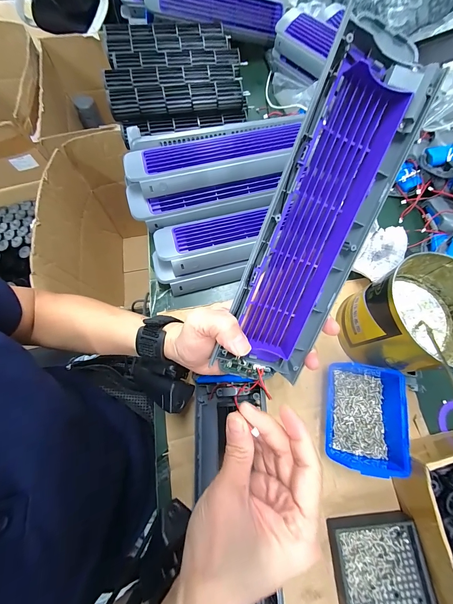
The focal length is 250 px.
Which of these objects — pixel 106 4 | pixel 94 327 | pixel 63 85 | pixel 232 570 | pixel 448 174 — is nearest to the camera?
pixel 232 570

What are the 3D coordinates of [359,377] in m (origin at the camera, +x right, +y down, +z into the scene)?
(0.175, 0.095, 0.331)

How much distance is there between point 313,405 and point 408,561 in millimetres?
168

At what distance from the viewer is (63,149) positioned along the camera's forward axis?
70.9cm

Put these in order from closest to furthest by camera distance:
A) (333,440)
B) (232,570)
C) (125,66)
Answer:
(232,570), (333,440), (125,66)

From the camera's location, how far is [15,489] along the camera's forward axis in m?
0.177

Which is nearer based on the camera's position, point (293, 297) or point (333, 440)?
point (293, 297)

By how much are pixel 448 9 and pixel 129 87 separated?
2.200ft

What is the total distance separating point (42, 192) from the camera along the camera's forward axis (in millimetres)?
658

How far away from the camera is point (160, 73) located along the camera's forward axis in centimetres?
41.6

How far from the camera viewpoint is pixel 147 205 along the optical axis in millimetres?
361

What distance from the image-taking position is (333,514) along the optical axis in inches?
12.04

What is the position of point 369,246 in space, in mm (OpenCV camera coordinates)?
(221, -87, 371)

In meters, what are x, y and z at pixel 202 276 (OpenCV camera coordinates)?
(-0.033, -0.041, 0.364)

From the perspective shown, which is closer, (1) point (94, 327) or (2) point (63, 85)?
(1) point (94, 327)

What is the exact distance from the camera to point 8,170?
834 mm

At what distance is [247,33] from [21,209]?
0.927 meters

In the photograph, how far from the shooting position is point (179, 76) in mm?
410

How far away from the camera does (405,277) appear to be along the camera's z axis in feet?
1.048

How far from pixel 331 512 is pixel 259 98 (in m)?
0.681

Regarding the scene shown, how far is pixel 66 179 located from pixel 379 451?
3.127 ft

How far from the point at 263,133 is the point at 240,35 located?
0.301 m

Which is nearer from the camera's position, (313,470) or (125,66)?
(313,470)
